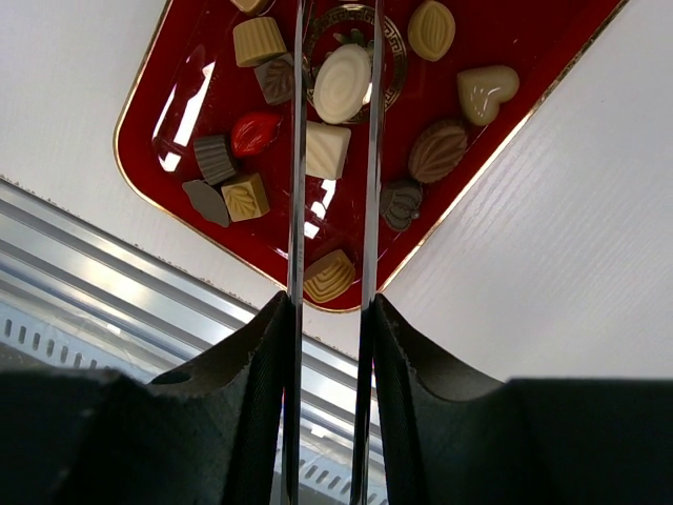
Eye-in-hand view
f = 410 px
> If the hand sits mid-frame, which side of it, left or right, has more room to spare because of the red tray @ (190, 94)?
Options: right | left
right
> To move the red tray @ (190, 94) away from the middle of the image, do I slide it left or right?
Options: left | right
left
